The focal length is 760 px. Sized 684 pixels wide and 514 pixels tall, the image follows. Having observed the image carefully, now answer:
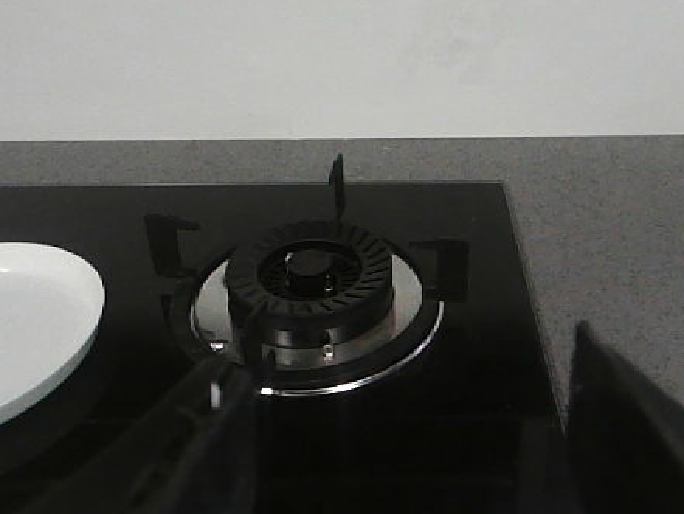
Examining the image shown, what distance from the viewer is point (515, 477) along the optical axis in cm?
40.0

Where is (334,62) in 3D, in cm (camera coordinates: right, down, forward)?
(-0.8, -18.3, 71.1)

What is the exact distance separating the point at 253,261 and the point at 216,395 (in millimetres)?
423

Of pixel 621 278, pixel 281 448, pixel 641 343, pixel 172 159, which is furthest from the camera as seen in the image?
pixel 172 159

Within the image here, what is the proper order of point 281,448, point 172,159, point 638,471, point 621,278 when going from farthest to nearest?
point 172,159 → point 621,278 → point 281,448 → point 638,471

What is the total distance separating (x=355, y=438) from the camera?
0.427 metres

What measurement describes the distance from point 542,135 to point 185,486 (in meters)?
0.705

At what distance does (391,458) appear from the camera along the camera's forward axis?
0.414 m

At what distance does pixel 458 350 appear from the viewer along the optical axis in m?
0.481

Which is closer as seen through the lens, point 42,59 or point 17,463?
point 17,463

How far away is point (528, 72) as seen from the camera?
0.709 meters

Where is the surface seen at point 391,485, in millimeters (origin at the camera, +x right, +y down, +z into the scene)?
(26, 116, 400)

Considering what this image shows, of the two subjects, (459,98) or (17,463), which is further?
(459,98)

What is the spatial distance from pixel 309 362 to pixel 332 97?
344mm

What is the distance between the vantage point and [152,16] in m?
0.692

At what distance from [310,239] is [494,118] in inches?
11.49

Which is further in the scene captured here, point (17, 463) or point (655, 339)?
point (655, 339)

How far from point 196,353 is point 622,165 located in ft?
1.401

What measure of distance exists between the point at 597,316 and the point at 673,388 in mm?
74

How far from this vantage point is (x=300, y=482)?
40.6cm

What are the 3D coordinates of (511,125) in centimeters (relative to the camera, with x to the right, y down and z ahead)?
(16.7, -13.0, 74.1)

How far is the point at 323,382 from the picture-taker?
0.451 m

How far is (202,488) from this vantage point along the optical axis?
88mm
